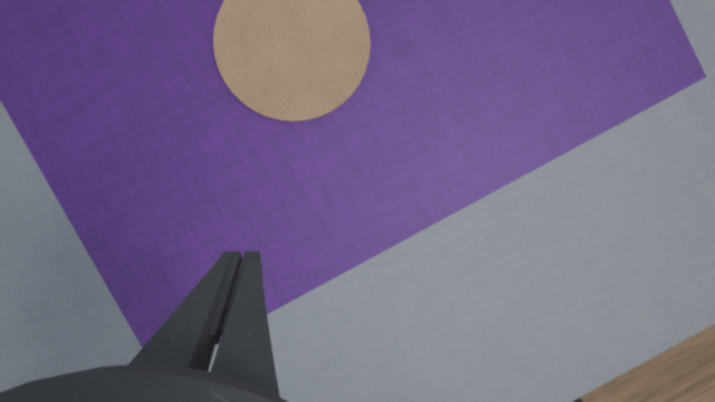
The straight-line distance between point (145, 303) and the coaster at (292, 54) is 0.171 meters.
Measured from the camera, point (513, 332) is 0.311 meters away.
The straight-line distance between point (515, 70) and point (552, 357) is 0.180 meters.
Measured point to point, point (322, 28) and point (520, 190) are 0.154 meters apart.
